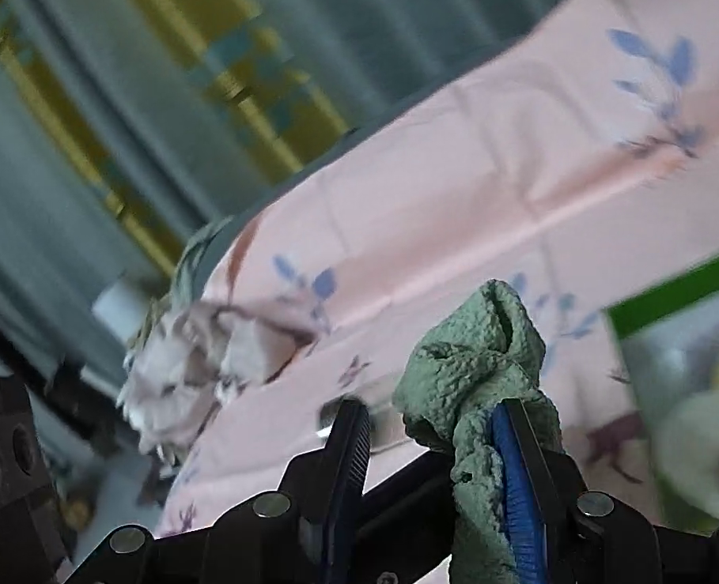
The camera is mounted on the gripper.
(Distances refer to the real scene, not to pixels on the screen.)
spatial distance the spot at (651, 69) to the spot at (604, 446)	42.5 centimetres
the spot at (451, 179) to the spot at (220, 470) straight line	51.0 centimetres
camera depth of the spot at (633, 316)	29.9 centimetres
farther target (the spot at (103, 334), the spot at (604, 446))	the spot at (103, 334)
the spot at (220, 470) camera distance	64.2 centimetres
